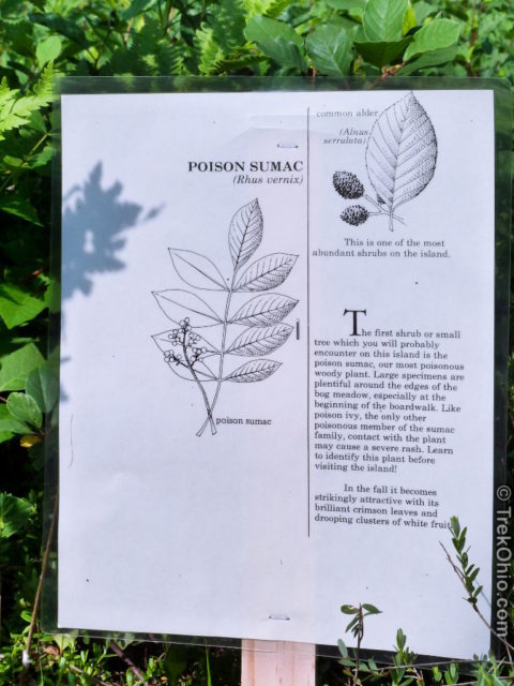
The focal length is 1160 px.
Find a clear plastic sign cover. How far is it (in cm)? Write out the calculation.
Position in the image: (275, 362)
Edges: (267, 637), (288, 92)
Apparent size = √((288 − 267)² + (637 − 92)²) = 545 px
Physical size ≈ 28.1 cm
Distance from the camera = focal length × physical size / apparent size = 1160 × 28.1 / 545 = 59.8 cm
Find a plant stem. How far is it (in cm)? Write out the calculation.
Position in the image: (40, 587)
Edges: (25, 669), (57, 493)
Apparent size = √((57 − 25)² + (669 − 493)²) = 179 px
Physical size ≈ 9.5 cm
Distance from the camera = focal length × physical size / apparent size = 1160 × 9.5 / 179 = 61.6 cm
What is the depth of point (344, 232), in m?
0.595
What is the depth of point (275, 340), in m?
0.599
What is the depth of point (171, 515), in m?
0.607
